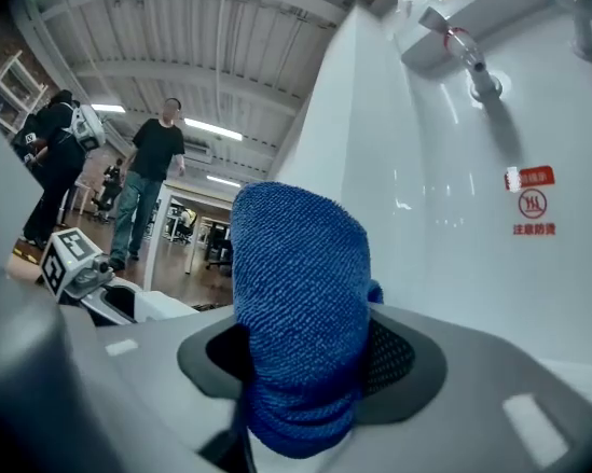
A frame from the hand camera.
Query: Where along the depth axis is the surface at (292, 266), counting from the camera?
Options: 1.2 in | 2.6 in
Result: 2.6 in
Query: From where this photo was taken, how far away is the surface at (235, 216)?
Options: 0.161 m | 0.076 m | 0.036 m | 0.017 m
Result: 0.076 m
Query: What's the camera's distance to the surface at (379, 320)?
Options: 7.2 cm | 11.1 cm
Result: 7.2 cm
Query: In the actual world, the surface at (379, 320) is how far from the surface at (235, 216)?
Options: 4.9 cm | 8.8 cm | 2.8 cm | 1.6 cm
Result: 8.8 cm
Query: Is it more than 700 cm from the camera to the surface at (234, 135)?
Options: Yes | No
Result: No
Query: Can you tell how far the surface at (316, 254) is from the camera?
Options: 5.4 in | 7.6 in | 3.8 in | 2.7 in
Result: 2.7 in
